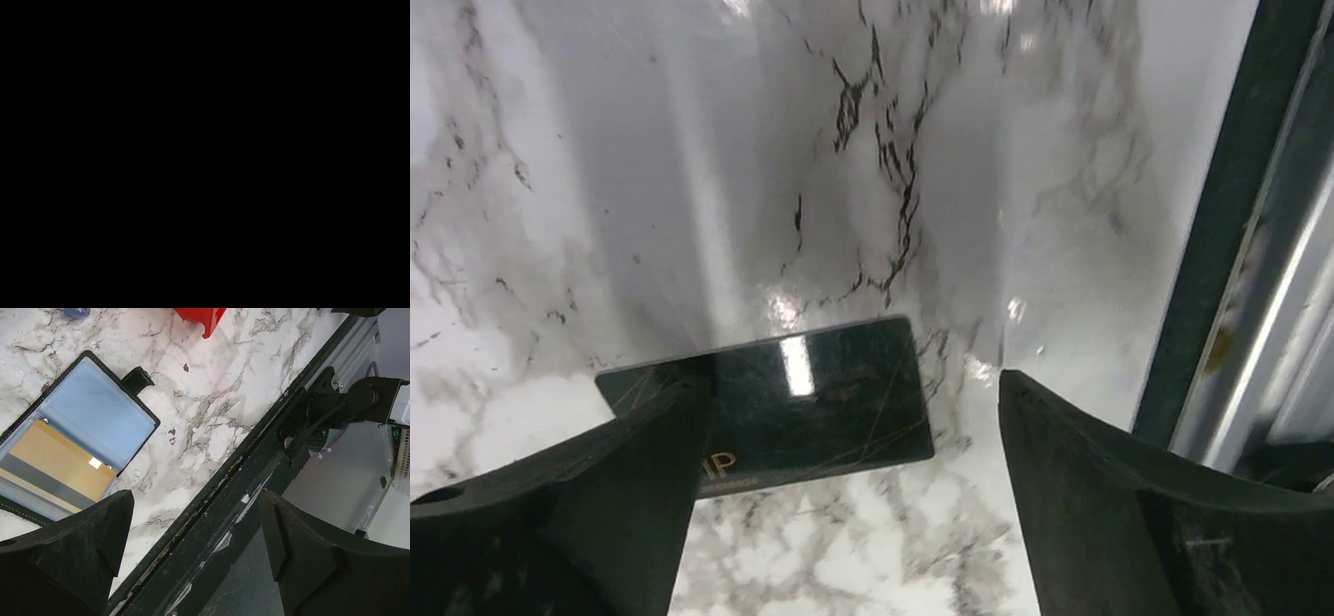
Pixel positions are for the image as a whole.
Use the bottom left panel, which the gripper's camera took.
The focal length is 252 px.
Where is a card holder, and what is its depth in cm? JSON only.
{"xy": [138, 379], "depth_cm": 25.0}
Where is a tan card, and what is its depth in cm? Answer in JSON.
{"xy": [54, 462], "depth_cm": 22.2}
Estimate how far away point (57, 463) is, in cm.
22.3
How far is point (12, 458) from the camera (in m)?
0.201
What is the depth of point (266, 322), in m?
0.372
